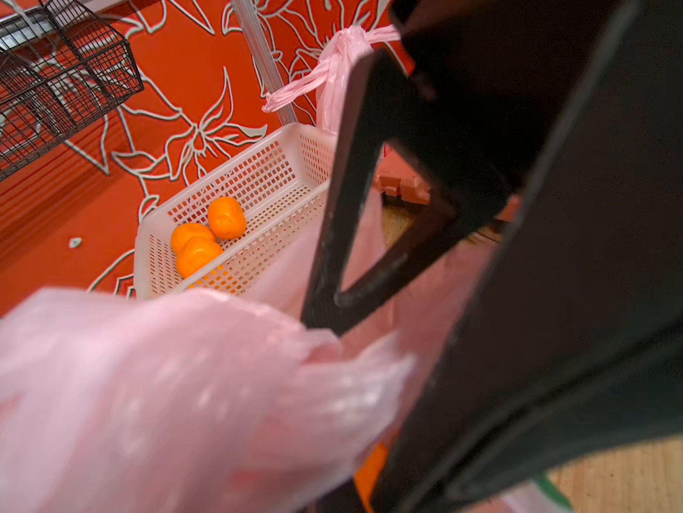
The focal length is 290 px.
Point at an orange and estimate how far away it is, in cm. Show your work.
Location: (226, 216)
Edge pixels: (209, 222), (243, 213)
Size in the image = √((243 - 209)² + (222 - 213)²) = 35 px
Physical size ≈ 6.1 cm
Distance = focal length · physical size / size in the image = 290 · 6.1 / 35 = 50.5 cm
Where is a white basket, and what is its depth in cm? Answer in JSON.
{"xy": [277, 177], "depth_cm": 59.5}
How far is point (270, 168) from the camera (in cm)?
58.4
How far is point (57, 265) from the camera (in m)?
0.477
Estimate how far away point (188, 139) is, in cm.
64.0
